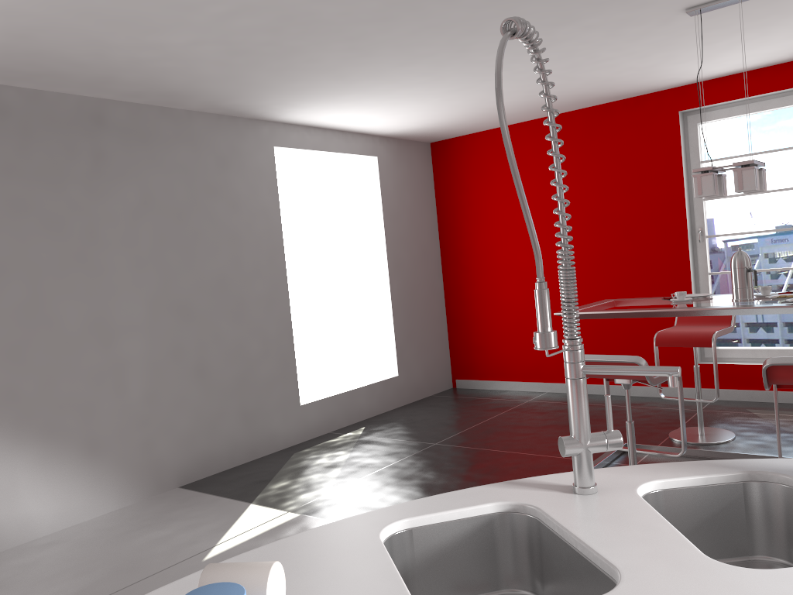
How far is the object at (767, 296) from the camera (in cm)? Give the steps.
Edges: (754, 296), (778, 295)
True size ≈ 13.8 cm
Size in pixels = √((778 - 754)² + (296 - 295)²) = 24 px
Focal length ≈ 690 px
Depth = focal length × true size / size in pixels = 690 × 13.8 / 24 = 396.8 cm
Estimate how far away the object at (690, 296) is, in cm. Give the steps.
Edges: (672, 296), (712, 294)
True size ≈ 24.5 cm
Size in pixels = √((712 - 672)² + (296 - 294)²) = 40 px
Depth = focal length × true size / size in pixels = 690 × 24.5 / 40 = 422.6 cm
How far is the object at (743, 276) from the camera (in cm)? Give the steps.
Edges: (741, 249), (742, 304)
True size ≈ 29.6 cm
Size in pixels = √((742 - 741)² + (304 - 249)²) = 55 px
Depth = focal length × true size / size in pixels = 690 × 29.6 / 55 = 371.3 cm
